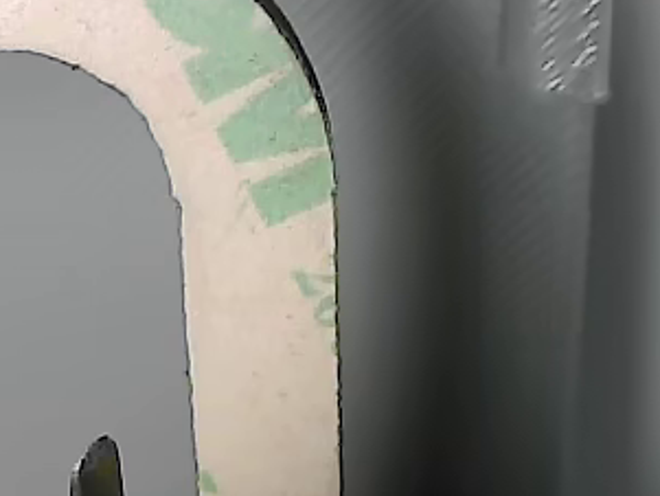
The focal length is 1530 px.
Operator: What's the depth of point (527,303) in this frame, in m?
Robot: The camera is 0.149 m from point (527,303).
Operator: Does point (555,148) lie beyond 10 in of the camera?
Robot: No.
